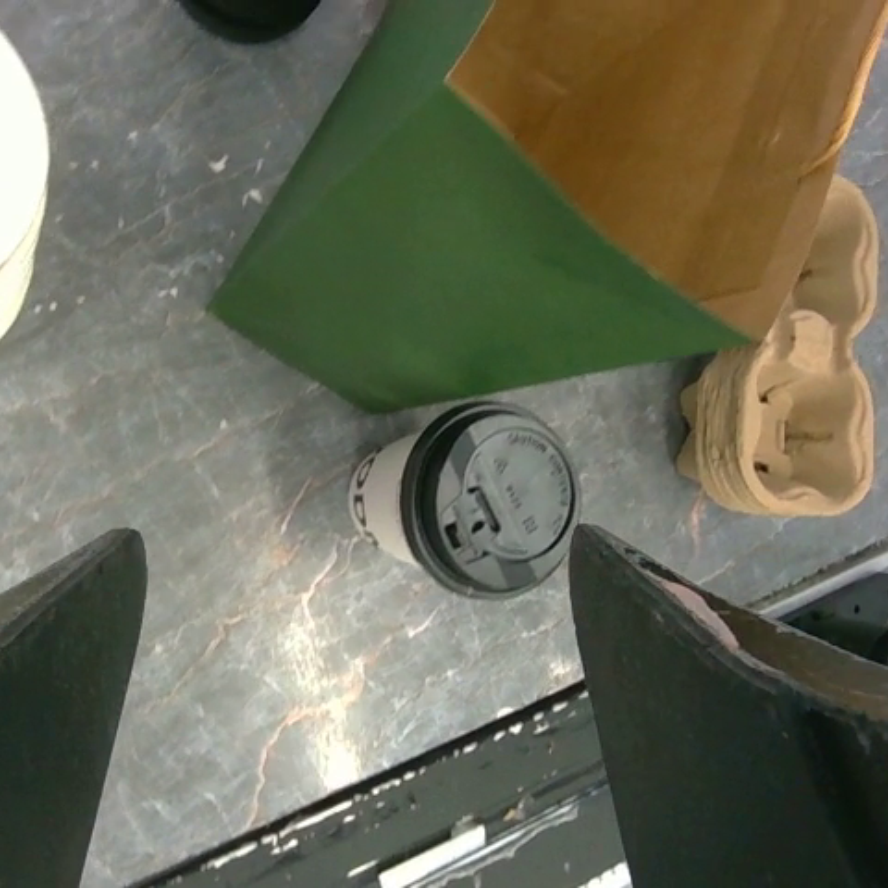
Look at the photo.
TCP to the green paper bag seen at (544, 211) along tool axis - 0.092 metres
the green paper bag seen at (544, 211) left-right relation to gripper - Right
